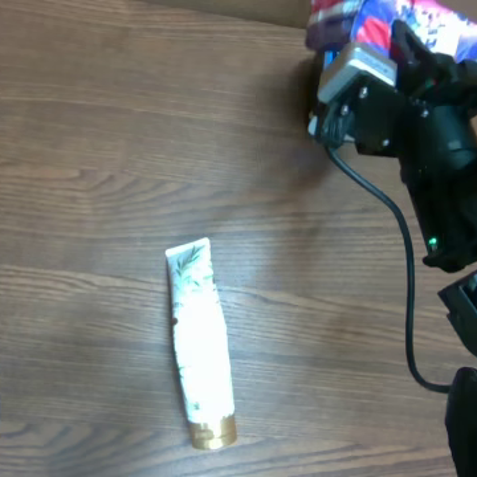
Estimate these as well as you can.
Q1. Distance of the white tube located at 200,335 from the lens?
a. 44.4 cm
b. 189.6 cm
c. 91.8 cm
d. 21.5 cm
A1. a. 44.4 cm

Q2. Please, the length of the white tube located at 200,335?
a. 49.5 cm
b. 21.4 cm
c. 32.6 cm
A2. b. 21.4 cm

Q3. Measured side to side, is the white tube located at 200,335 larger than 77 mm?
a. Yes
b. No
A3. b. No

